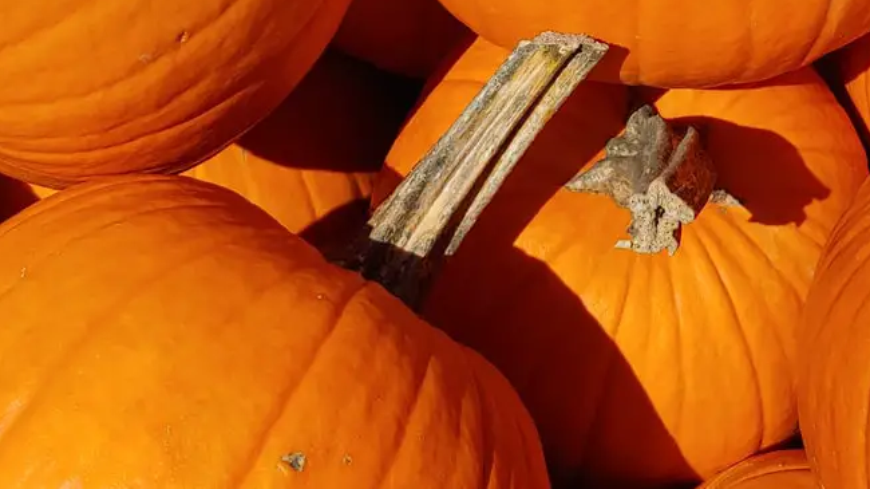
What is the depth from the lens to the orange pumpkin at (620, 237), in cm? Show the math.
Edge pixels: (375, 185), (862, 182)
Real size across the line of sight ≈ 18.6 cm
Size in pixels = √((862 - 375)² + (185 - 182)²) = 487 px
Focal length ≈ 1700 px
Depth = focal length × real size / size in pixels = 1700 × 18.6 / 487 = 64.9 cm
